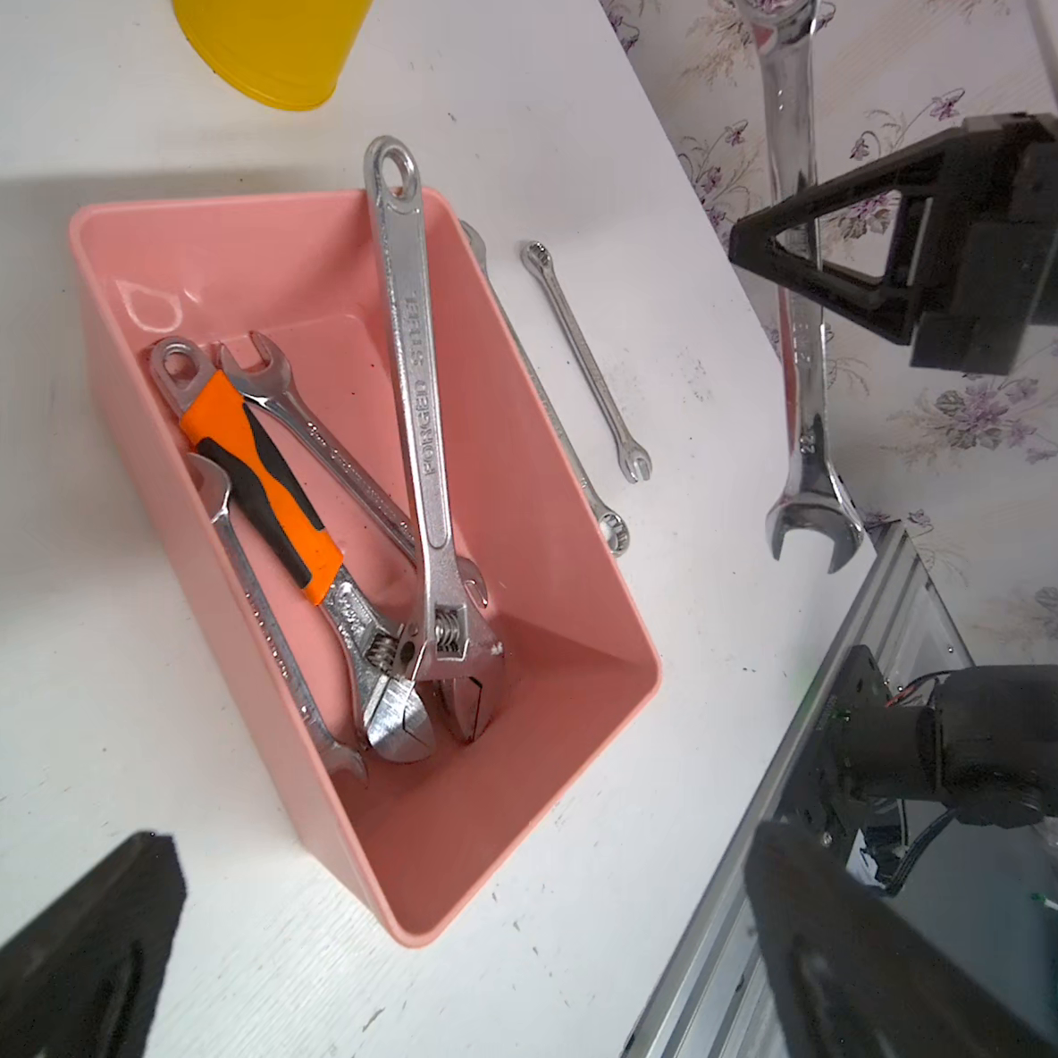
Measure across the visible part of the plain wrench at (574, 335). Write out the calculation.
Physical span ≈ 18.1 cm
Endpoints: (529, 240), (643, 480)
Span in the image = √((643 − 529)² + (480 − 240)²) = 266 px
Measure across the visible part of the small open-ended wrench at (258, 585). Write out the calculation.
Physical span ≈ 13.8 cm
Endpoints: (195, 454), (347, 771)
Span in the image = √((347 − 195)² + (771 − 454)²) = 352 px
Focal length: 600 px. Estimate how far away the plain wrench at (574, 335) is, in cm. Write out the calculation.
Distance = focal length × physical span ÷ span in the image = 600 × 18.1 ÷ 266 = 40.8 cm
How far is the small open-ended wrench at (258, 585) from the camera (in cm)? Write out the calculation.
Distance = focal length × physical span ÷ span in the image = 600 × 13.8 ÷ 352 = 23.5 cm
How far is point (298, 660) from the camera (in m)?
0.26
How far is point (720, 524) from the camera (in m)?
0.48
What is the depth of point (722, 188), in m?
0.69
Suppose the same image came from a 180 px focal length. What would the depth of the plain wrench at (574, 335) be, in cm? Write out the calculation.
Distance = focal length × physical span ÷ span in the image = 180 × 18.1 ÷ 266 = 12.2 cm
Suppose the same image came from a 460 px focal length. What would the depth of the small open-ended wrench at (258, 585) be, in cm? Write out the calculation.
Distance = focal length × physical span ÷ span in the image = 460 × 13.8 ÷ 352 = 18.0 cm
